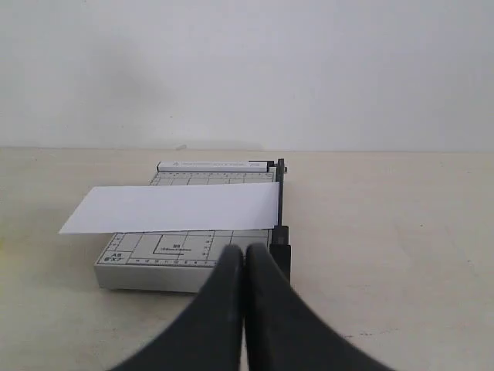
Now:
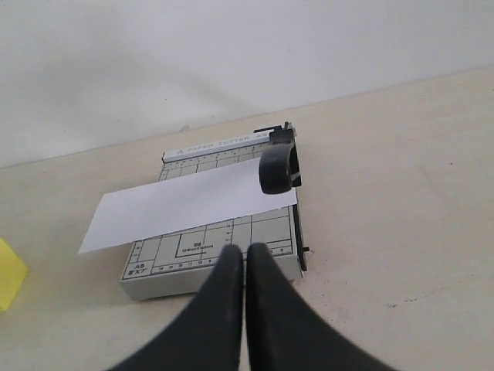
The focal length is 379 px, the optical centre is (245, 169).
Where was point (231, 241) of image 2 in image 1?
[209, 249]
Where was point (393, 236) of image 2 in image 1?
[359, 276]
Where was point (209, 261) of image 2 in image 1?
[185, 262]
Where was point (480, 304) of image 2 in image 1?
[428, 349]
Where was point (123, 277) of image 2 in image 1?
[98, 262]
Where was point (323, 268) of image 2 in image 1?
hidden
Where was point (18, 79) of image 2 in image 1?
[38, 67]
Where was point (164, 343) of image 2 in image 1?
on the gripper
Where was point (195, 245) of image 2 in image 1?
[174, 246]
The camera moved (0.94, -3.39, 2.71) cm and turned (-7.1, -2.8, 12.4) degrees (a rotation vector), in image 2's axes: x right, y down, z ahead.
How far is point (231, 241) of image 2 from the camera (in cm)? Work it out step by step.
In image 1: (209, 249)
Lens distortion: small
With the camera's turn undone = (209, 249) rotated by (7.1, 2.8, -12.4) degrees = (241, 205)
Parallax in y = 205 − 241 = -36 px
Pixels from centre = 205 − 169 = 36 px
Depth = (focal length × move down − pixels from centre × move ahead) / parallax = (379 × (-3.39) − 36 × 2.71) / (-36) = (-1284.81 − 97.56) / (-36) = -1382.37 / (-36) = 38.4 cm
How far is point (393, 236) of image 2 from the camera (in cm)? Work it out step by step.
In image 1: (359, 276)
Lens distortion: small
With the camera's turn undone = (359, 276) rotated by (7.1, 2.8, -12.4) degrees = (392, 200)
Parallax in y = 200 − 236 = -36 px
Pixels from centre = 200 − 169 = 31 px
Depth = (focal length × move down − pixels from centre × move ahead) / parallax = (379 × (-3.39) − 31 × 2.71) / (-36) = (-1284.81 − 84.01) / (-36) = -1368.82 / (-36) = 38.0 cm
